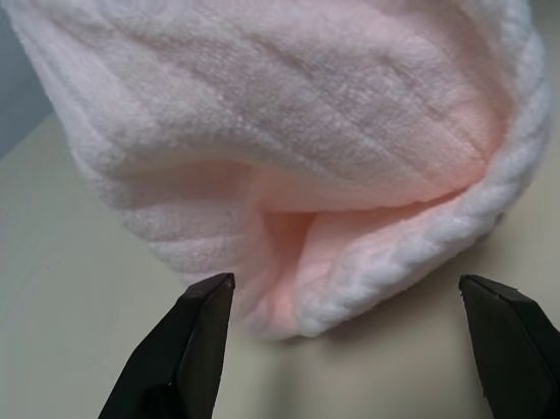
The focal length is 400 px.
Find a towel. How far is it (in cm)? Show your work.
Location: (313, 146)
Edges: (78, 166), (536, 166)
Size in the image = 536 - 78 = 458 px
Real size ≈ 12.0 cm
Depth = focal length × real size / size in the image = 400 × 12.0 / 458 = 10.5 cm
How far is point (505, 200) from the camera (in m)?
0.100
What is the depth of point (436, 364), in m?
0.145
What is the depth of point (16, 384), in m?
0.263
